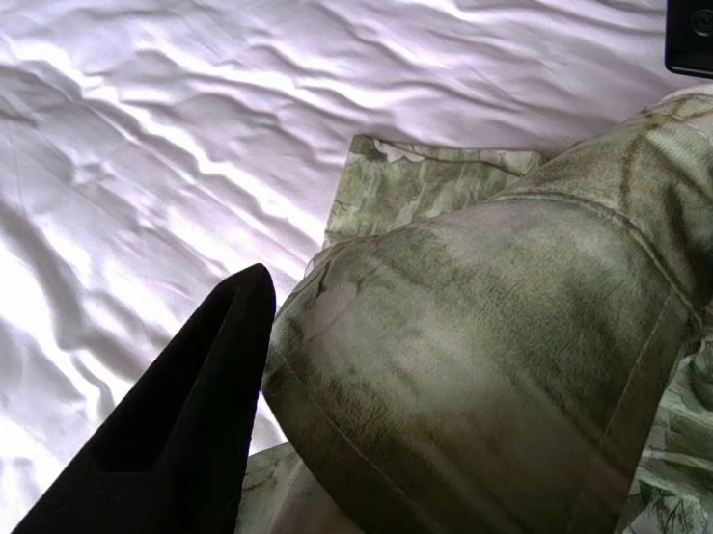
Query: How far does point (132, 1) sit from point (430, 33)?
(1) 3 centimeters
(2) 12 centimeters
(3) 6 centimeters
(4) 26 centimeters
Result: (4)
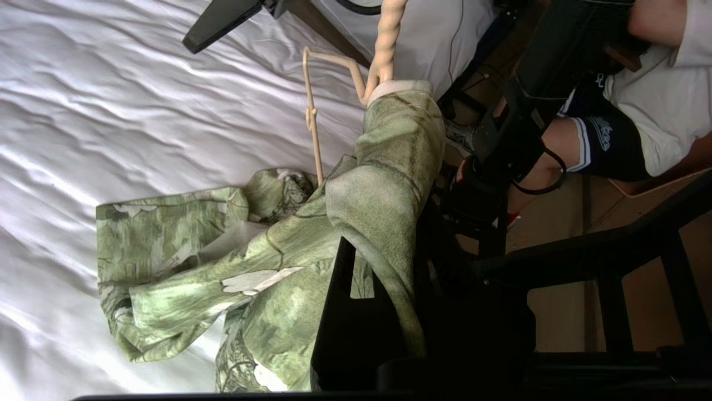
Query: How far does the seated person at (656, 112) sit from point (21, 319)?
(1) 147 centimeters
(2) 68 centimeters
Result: (1)
